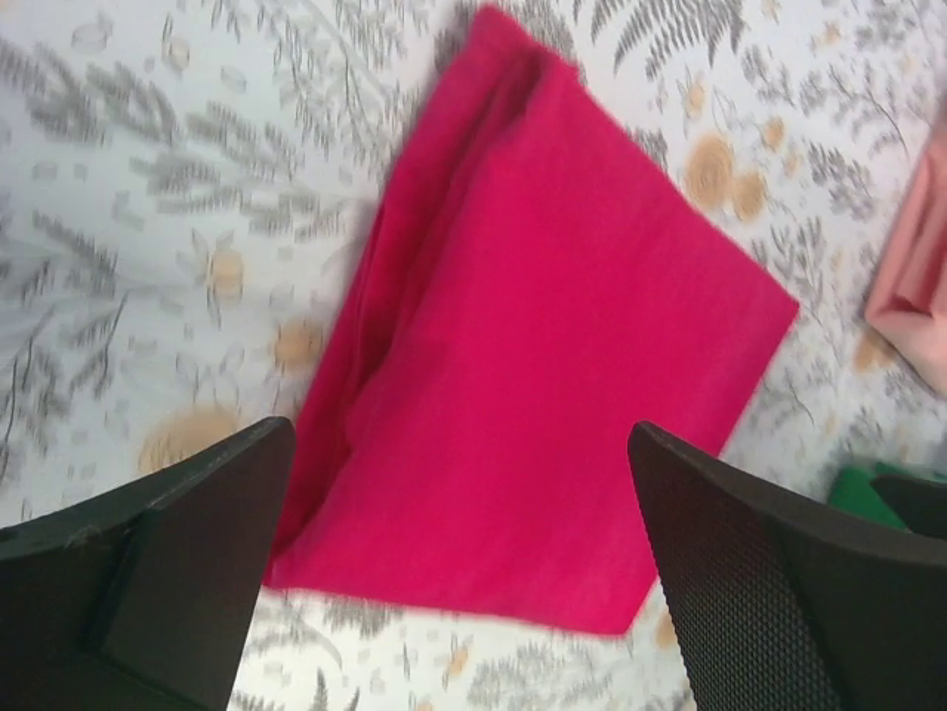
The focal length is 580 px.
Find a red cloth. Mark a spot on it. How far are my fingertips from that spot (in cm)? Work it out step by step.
Where the fingertips would meet: at (456, 431), depth ~ 14.9 cm
Red cloth: at (543, 302), depth ~ 23.1 cm
Forward = object depth - fingertip depth = 23.1 - 14.9 = 8.2 cm
Right of the fingertips ~ 3.4 cm
Down from the fingertips ~ -4.1 cm
Straight-line distance = sqrt(forward**2 + right**2 + down**2) = sqrt(8.2**2 + 3.4**2 + (-4.1)**2) = 9.8 cm
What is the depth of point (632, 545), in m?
0.310
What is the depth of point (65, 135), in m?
0.168
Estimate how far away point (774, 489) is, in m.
0.097
